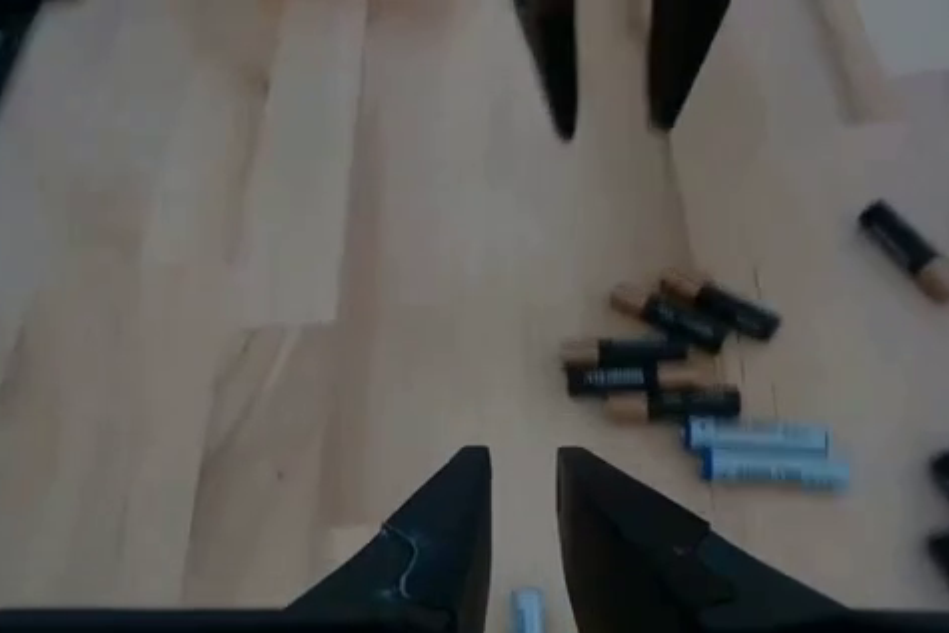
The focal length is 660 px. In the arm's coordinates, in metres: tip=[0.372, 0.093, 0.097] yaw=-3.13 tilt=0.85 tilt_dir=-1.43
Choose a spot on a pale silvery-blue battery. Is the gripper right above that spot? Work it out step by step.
Pale silvery-blue battery: pixel (732, 468)
Going straight down, the gripper lands at: (538, 580)
Gap right in the image ~ 0.062 m
Gap up in the image ~ 0.030 m
Image right, in the arm's axes = (cos(yaw), sin(yaw)) = (cos(-3.13), sin(-3.13)) = (-1.000, -0.012)
Image up, in the arm's axes = (-sin(yaw), cos(yaw)) = (0.012, -1.000)
Move = gap right * image right + gap up * image up = 0.062 * (-1.000, -0.012) + 0.030 * (0.012, -1.000) = (-0.062, -0.031) m
Target = tip + move = (0.372, 0.093) + (-0.062, -0.031) = (0.310, 0.062) m
Length of the move = sqrt((-0.062)**2 + (-0.031)**2) = 0.069 m
Lined up (within 0.02 m)? 0.069 >= 0.02, so no
